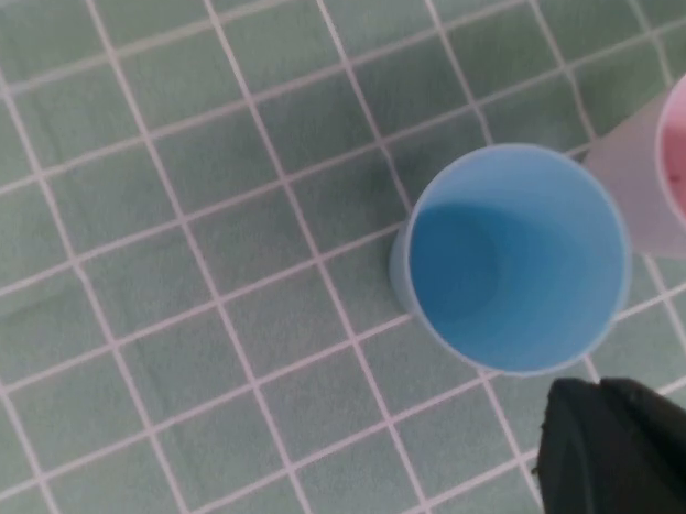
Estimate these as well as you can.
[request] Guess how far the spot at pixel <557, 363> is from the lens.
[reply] Roughly 22.0 centimeters
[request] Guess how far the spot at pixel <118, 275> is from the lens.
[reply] Roughly 27.8 centimeters
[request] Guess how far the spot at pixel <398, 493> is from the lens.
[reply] Roughly 28.0 centimeters
